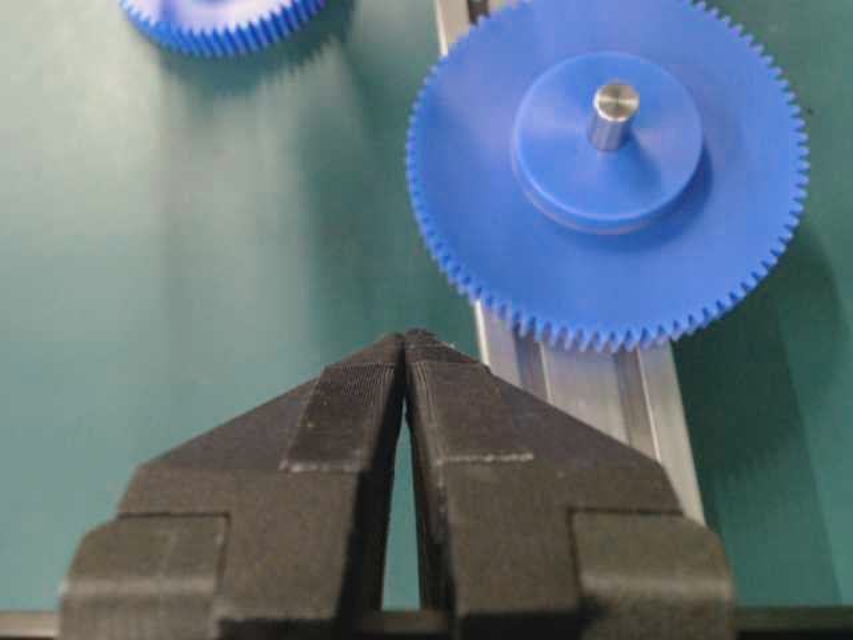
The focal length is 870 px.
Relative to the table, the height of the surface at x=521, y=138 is 2.4in.
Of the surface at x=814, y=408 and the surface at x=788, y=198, the surface at x=814, y=408 is lower.
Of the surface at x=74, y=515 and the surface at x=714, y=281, the surface at x=74, y=515 is lower.
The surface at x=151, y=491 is 8.9in above the table.
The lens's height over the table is 11.5in.
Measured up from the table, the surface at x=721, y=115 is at 2.0in.
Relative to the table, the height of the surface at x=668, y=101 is 2.4in.
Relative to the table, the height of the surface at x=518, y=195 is 2.0in.
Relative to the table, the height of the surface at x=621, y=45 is 2.1in.
